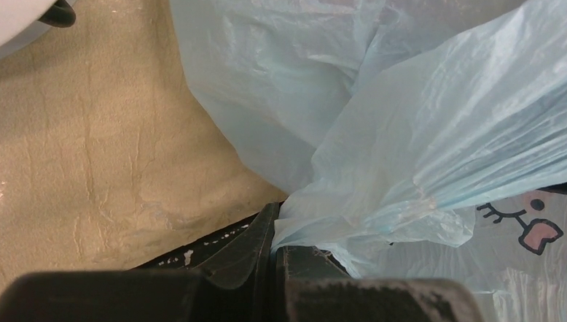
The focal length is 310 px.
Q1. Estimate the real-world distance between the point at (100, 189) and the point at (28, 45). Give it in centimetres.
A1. 7.6 centimetres

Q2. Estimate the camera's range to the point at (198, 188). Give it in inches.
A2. 8.0 inches

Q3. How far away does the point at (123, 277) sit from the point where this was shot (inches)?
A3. 1.3 inches

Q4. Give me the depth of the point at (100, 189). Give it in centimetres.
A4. 17.5 centimetres

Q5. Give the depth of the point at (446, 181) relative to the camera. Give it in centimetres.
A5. 8.7 centimetres

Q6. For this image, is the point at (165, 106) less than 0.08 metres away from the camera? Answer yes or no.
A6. no

